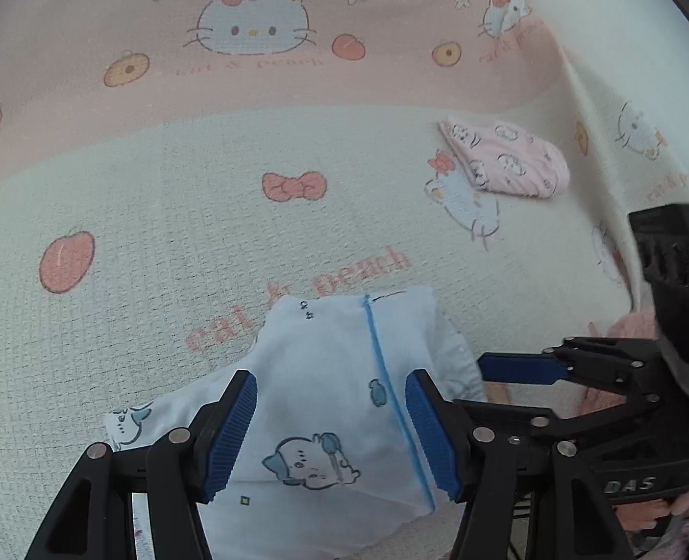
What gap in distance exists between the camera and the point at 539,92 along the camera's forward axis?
451 mm

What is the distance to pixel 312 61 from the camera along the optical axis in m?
0.39

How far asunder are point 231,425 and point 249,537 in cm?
7.5

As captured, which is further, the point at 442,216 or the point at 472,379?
the point at 442,216

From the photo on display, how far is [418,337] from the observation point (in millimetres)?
141

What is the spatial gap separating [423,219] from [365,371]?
0.18m

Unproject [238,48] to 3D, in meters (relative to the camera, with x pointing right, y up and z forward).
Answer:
(-0.158, 0.363, 0.348)

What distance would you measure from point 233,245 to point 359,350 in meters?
0.12

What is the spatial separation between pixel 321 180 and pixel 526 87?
567 mm

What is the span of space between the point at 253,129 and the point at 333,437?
280mm

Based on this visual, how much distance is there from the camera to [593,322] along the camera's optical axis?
0.28 meters

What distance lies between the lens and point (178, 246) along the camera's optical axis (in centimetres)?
18.9

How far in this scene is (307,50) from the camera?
40.1 centimetres

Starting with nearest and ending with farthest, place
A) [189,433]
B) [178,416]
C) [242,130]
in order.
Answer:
[189,433]
[178,416]
[242,130]

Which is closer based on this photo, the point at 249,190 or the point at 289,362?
the point at 289,362

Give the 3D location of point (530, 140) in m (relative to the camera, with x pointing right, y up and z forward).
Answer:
(0.287, 0.217, 0.366)

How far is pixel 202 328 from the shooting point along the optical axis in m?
0.17

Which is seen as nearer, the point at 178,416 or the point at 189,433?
the point at 189,433

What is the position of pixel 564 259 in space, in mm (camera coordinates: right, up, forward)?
(284, 30, 316)

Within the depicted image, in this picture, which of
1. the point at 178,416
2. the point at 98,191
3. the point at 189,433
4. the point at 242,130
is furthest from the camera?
the point at 242,130

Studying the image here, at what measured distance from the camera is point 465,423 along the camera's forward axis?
0.265ft

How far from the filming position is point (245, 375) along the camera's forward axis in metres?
0.11

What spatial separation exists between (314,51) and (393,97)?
169 millimetres
